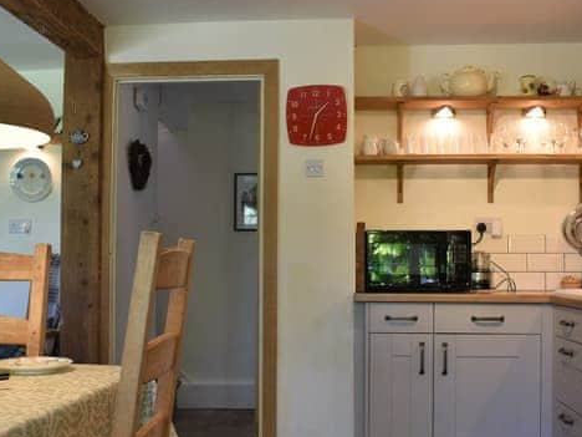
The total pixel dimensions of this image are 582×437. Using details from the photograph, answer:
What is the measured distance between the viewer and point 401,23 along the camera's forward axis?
10.6ft

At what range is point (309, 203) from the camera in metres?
3.14

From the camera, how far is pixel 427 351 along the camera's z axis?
2.92m

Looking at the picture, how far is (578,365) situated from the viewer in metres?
2.62

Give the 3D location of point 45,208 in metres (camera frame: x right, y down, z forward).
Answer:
(-1.62, -0.07, 4.25)

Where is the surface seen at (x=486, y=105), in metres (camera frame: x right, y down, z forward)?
(1.00, -0.58, 3.39)

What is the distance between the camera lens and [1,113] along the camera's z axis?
1.48m

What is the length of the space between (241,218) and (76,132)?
5.34 feet

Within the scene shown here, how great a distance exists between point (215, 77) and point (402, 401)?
5.77ft

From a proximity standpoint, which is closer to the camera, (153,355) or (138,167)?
(153,355)

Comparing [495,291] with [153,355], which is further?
[495,291]

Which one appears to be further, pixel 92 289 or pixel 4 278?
pixel 92 289

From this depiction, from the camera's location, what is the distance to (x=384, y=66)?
356 cm

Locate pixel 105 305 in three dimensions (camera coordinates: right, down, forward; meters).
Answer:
(-0.91, 0.43, 3.16)

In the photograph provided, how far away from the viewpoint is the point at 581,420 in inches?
102

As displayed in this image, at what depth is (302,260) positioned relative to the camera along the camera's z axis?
313cm

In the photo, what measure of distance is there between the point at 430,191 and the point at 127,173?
1.63m

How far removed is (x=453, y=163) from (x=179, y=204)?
6.45 ft

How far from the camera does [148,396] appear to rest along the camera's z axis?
5.59 feet

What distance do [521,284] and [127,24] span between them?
94.6 inches

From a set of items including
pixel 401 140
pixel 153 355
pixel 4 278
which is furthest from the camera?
pixel 401 140

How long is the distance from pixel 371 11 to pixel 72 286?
192 centimetres

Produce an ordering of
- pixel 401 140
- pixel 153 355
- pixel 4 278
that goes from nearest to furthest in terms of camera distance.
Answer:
pixel 153 355, pixel 4 278, pixel 401 140
